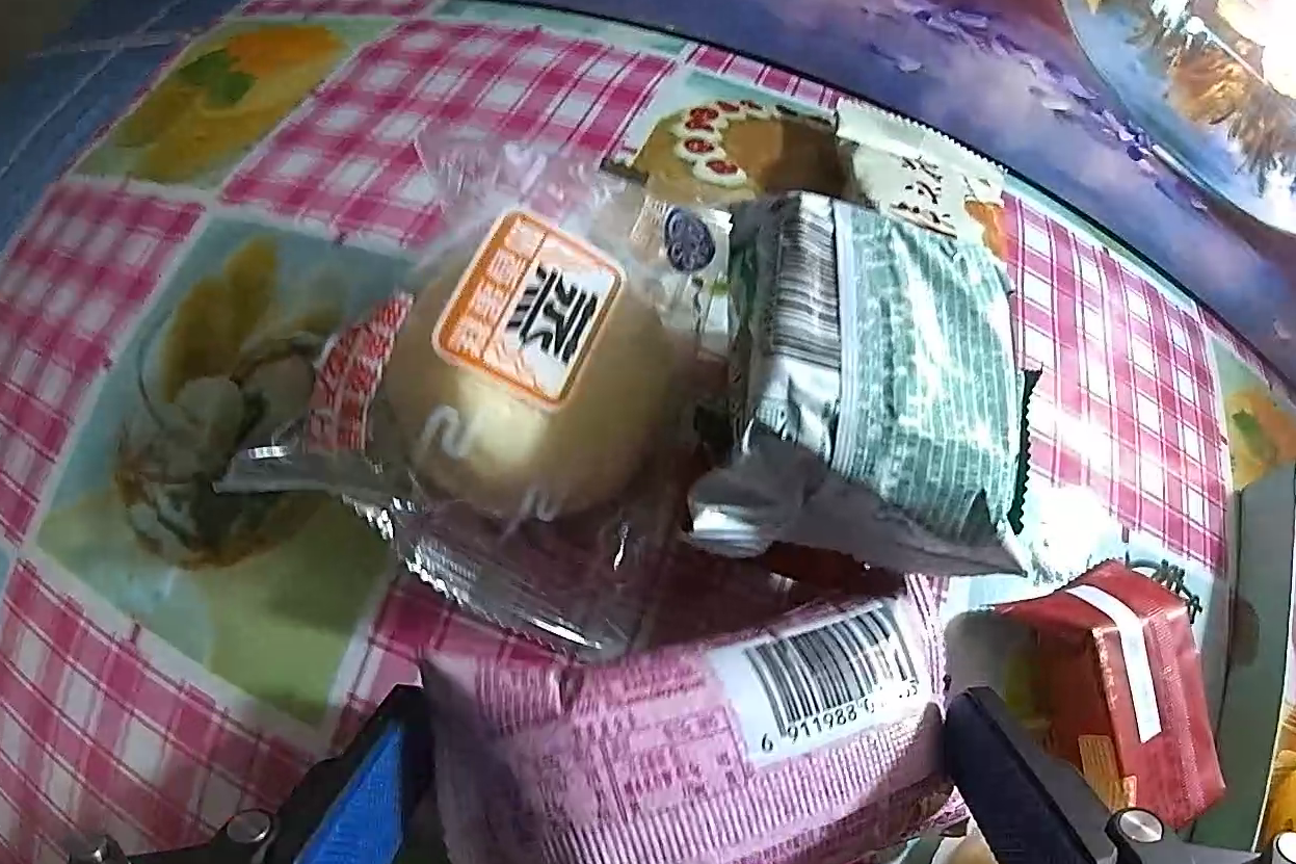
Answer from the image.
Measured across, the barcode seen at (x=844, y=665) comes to 17 mm.
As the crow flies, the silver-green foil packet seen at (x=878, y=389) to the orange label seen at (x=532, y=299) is 61 mm.
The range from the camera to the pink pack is 85 mm.
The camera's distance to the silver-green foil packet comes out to 101 mm.
